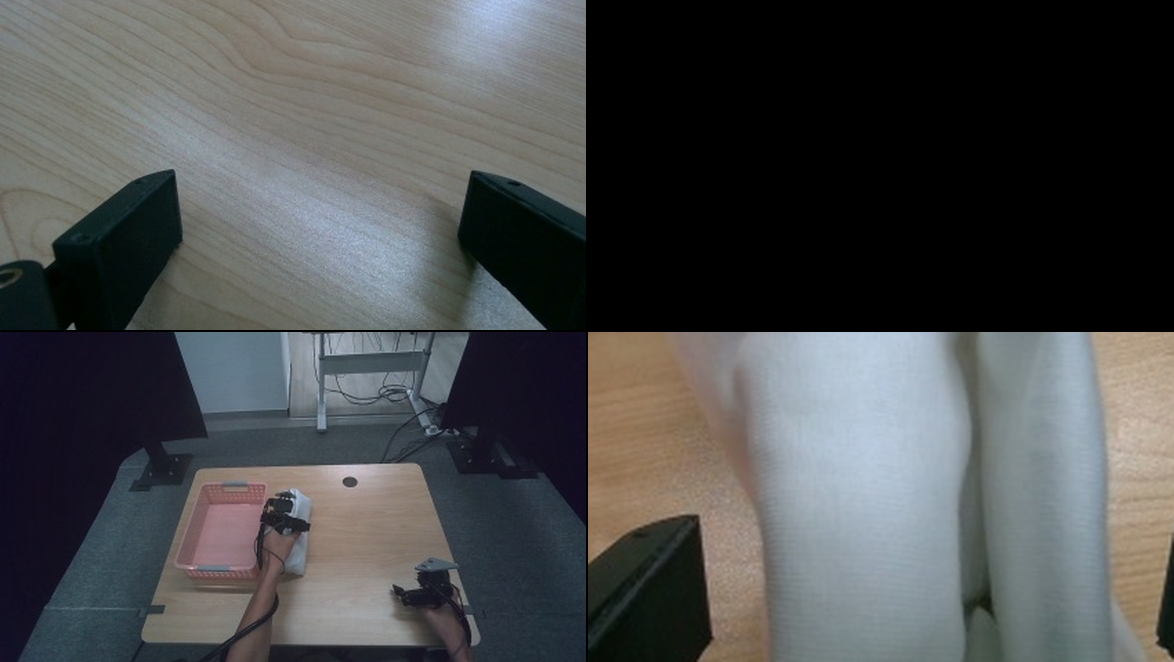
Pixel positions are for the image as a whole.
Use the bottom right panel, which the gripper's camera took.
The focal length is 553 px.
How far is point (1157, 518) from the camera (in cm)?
15.4
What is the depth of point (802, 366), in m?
0.070
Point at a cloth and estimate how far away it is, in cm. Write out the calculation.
Location: (883, 460)
Edges: (763, 542), (1106, 469)
Apparent size = √((1106 − 763)² + (542 − 469)²) = 351 px
Actual size ≈ 4.2 cm
Depth = focal length × actual size ÷ apparent size = 553 × 4.2 ÷ 351 = 6.6 cm
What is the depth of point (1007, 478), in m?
0.070
